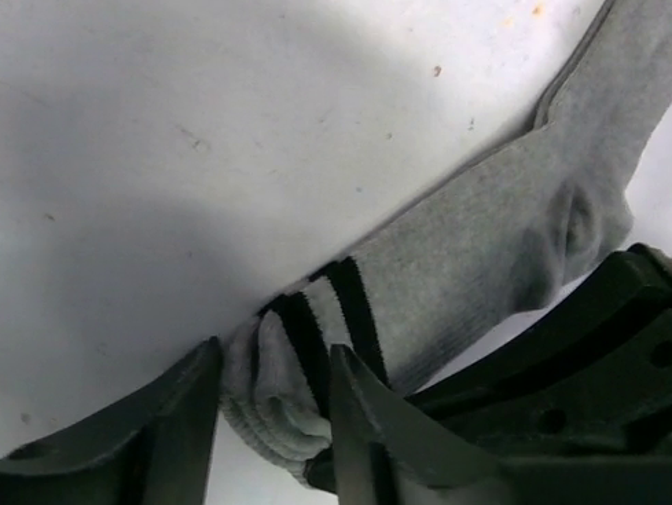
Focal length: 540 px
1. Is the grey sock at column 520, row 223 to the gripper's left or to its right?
right
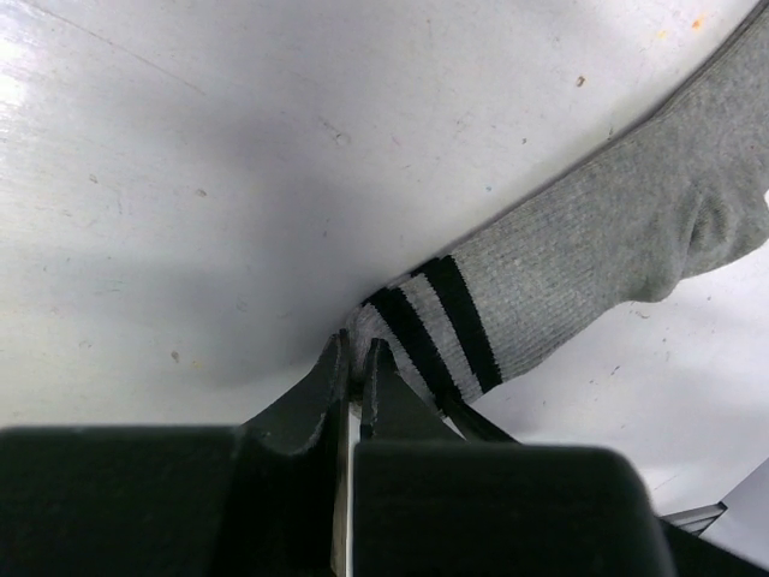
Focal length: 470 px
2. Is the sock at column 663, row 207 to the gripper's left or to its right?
right
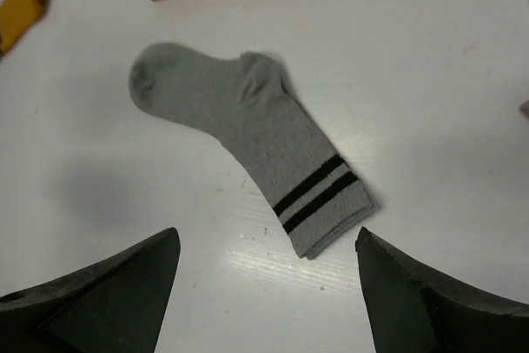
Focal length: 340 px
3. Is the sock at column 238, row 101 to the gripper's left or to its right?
left
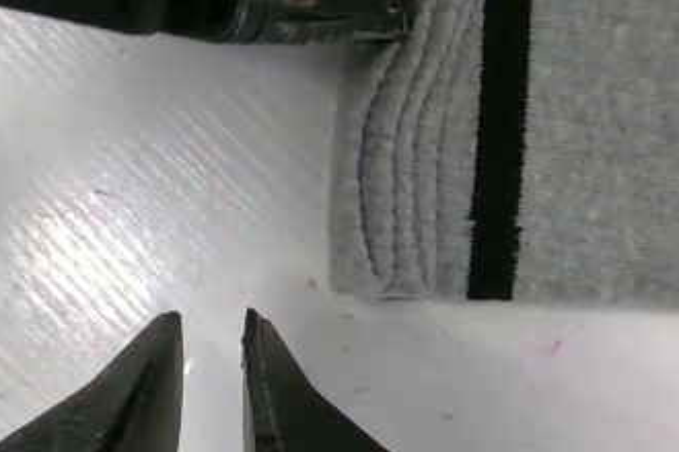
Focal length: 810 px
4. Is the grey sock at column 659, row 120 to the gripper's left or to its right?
right
